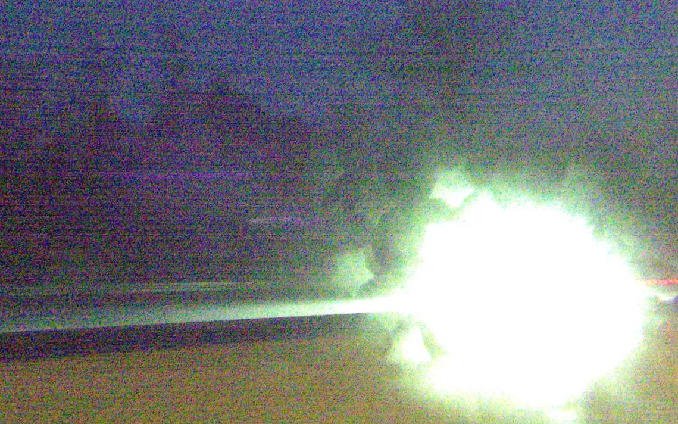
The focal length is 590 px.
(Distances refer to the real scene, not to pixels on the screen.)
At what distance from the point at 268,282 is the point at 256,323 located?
61.1 feet

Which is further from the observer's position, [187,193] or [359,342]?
[187,193]

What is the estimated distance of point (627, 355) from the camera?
15.1ft

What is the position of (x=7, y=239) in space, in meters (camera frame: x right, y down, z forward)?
(-26.05, 2.12, 47.29)

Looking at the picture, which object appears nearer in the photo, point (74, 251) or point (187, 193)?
point (74, 251)

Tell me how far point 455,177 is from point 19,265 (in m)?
29.4

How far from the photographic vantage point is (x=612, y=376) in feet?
14.7

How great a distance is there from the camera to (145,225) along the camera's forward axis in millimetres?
54758

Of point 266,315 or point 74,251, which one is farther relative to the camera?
point 74,251

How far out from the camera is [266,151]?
197ft

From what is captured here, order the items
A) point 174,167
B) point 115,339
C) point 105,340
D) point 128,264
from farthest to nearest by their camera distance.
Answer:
point 174,167
point 128,264
point 115,339
point 105,340

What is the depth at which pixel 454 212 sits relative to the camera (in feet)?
144

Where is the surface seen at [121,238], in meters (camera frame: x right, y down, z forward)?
(-21.56, 2.59, 59.18)

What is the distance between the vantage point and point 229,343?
314cm

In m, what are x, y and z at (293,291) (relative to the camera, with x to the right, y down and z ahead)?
(-1.85, 3.14, 24.09)

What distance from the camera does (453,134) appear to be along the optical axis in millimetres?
43903

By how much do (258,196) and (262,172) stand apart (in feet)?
8.08

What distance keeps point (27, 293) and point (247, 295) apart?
728 cm

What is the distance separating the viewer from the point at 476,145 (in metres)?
43.4

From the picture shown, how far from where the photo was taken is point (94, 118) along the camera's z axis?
5849cm

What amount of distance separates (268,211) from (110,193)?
15539 mm

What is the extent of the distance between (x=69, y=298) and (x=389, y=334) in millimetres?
22188

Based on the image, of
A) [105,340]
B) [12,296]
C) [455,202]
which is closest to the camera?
[105,340]
